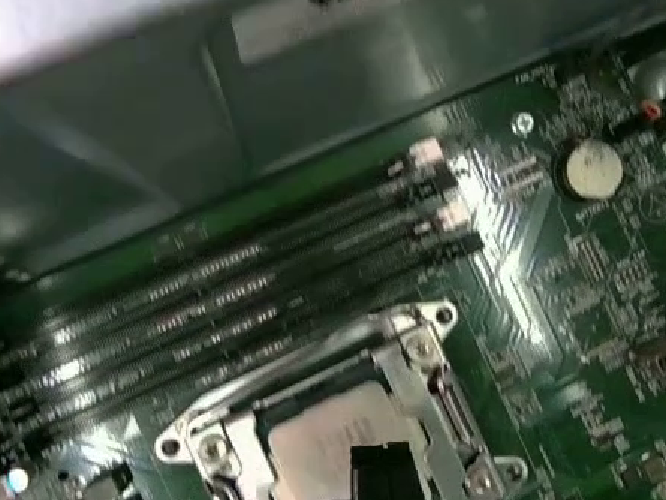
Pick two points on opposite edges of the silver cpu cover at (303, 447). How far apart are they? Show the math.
True size ~ 8.4 cm
Opposite edges: (200, 475), (466, 404)
Size in the image = sqrt((466 - 200)**2 + (475 - 404)**2) = 275 px
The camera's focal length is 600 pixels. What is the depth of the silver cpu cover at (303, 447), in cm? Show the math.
Distance from the camera = focal length * true size / size in the image = 600 * 8.4 / 275 = 18.3 cm
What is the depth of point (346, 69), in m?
0.115
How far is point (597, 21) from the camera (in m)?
0.183
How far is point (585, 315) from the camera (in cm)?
19.9
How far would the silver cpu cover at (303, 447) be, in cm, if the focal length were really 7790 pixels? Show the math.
Distance from the camera = focal length * true size / size in the image = 7790 * 8.4 / 275 = 237.9 cm
